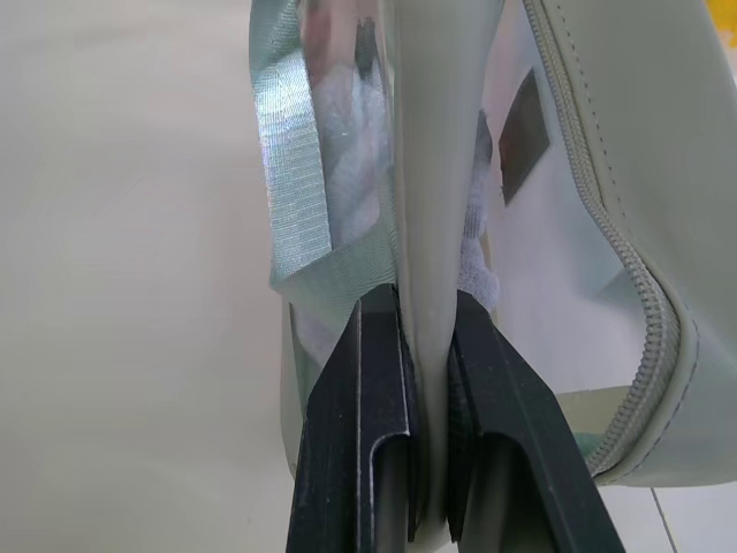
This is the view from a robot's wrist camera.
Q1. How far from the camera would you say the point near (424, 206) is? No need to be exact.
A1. 0.07 meters.

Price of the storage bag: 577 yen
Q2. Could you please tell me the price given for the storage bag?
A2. The price given for the storage bag is 577 yen.

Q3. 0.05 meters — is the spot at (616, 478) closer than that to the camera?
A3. No.

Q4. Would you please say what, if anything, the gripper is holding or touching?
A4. The gripper is holding the pale, smooth edge of what looks like a bag or pouch.

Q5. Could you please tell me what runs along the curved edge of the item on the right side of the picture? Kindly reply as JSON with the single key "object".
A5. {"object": "zipper"}

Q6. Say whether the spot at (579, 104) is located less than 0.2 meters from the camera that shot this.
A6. Yes.

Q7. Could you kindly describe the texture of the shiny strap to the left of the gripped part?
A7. The strap has a woven, finely ribbed texture.

